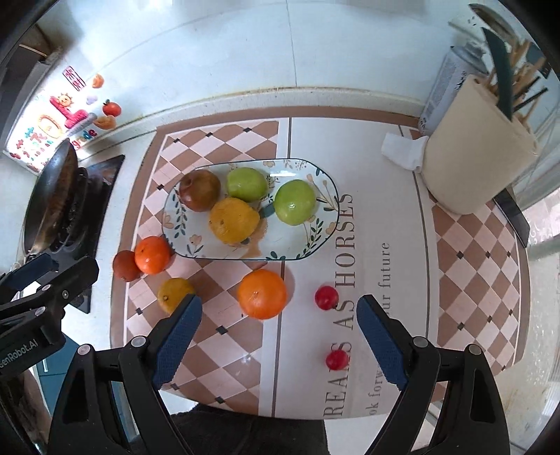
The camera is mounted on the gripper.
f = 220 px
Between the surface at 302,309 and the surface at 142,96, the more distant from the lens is the surface at 142,96.
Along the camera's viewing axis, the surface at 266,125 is 38 cm out.
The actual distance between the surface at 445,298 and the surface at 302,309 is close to 23 cm.
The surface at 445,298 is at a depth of 26 cm.
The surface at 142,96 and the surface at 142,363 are 52 cm apart.
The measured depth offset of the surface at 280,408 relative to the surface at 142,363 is 19 cm.
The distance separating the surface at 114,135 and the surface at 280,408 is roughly 73 cm.
